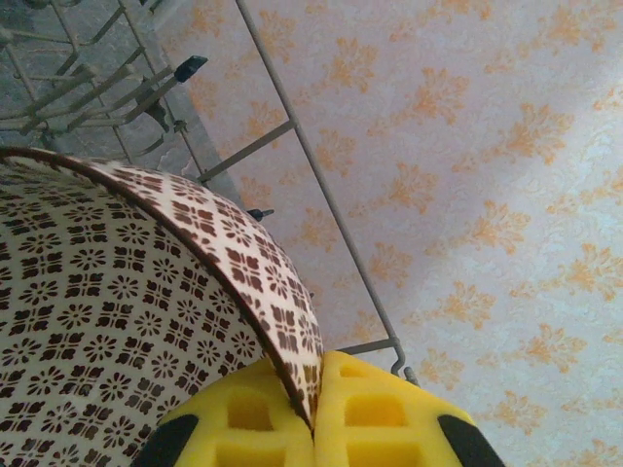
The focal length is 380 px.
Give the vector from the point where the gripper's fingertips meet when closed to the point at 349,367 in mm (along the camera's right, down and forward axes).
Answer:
(7, -5, -10)

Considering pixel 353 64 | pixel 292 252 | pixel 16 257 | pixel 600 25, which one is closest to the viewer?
pixel 16 257

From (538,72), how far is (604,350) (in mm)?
277

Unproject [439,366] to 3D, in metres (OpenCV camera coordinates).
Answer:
(0.148, 0.163, 0.453)

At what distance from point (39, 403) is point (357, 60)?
0.374m

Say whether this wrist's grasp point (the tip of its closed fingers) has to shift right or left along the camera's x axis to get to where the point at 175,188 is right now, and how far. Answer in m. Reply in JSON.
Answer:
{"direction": "left", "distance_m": 0.026}

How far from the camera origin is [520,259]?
1.247 feet

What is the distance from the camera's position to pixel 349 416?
0.073 meters

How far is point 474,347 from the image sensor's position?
428mm

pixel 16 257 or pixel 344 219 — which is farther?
pixel 344 219

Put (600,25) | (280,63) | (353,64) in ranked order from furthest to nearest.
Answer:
(280,63)
(353,64)
(600,25)

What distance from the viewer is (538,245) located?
369mm

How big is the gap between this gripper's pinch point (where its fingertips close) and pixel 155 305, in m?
0.064

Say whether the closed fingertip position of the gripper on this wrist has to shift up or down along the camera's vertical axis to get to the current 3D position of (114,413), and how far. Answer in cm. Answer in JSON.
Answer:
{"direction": "down", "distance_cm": 2.6}

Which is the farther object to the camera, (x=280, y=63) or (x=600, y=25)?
(x=280, y=63)

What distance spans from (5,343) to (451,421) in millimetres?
131

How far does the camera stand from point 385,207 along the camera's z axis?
42.2 centimetres

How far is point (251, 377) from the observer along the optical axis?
7.7cm

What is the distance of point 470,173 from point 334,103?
0.159 m

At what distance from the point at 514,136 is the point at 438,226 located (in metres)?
0.112

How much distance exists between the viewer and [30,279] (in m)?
0.116

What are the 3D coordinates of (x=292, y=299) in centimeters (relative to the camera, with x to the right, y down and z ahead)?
(-0.5, 1.4, 7.5)

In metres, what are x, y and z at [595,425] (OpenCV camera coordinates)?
(0.296, 0.207, 0.400)

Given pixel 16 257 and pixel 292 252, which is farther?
pixel 292 252

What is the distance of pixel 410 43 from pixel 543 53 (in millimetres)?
115

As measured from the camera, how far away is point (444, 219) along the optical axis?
399 mm

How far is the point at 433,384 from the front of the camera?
0.463 metres
